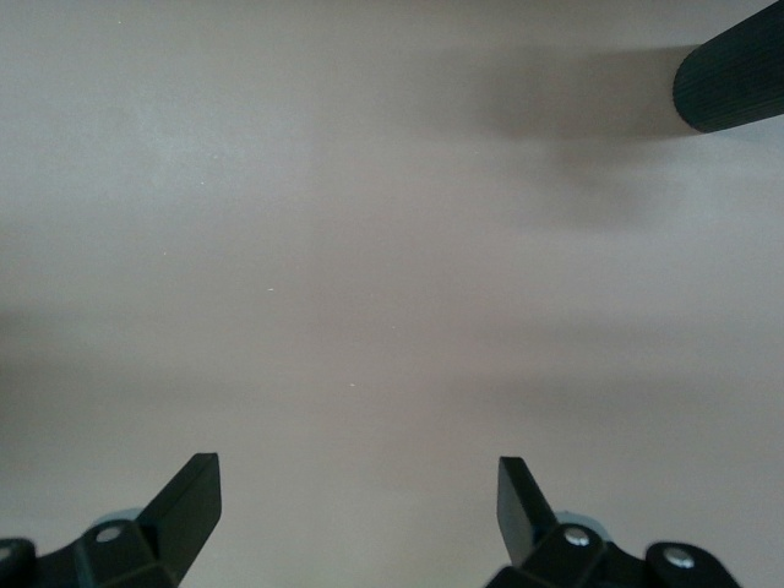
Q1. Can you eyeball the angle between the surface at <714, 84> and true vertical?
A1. 8°.

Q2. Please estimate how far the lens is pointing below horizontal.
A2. 81°.

